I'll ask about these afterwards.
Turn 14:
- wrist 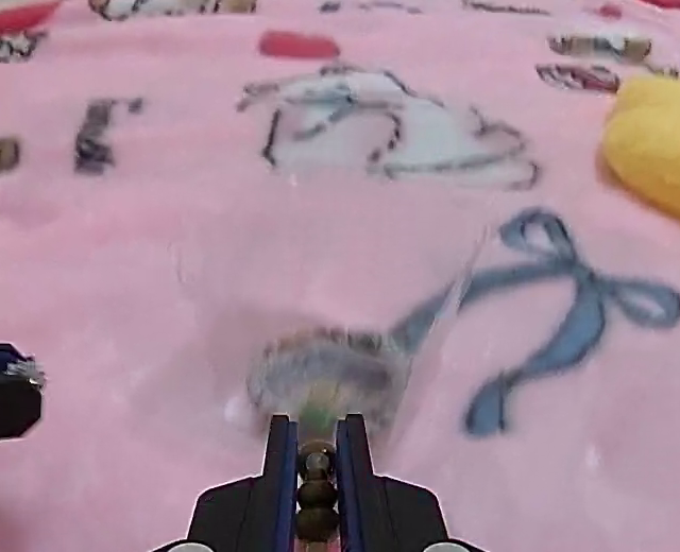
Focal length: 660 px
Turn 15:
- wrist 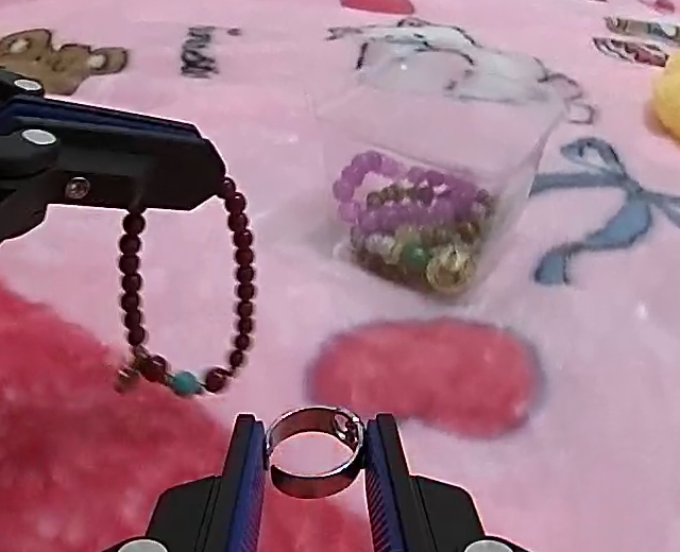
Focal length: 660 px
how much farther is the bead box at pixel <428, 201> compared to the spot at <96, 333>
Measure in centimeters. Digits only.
3.8
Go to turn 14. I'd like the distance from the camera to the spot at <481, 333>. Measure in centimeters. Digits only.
30.1
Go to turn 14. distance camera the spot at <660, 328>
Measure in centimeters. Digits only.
30.9
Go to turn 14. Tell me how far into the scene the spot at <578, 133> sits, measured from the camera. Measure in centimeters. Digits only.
53.7
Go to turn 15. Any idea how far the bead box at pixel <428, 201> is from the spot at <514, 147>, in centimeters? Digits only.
16.6
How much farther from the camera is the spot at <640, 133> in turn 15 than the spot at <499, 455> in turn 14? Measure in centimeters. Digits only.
23.6
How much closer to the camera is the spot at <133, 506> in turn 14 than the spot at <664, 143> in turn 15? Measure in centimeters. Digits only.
26.0
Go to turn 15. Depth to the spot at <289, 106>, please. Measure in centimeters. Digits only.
42.1
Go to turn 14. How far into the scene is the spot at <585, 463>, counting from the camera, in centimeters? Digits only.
23.7
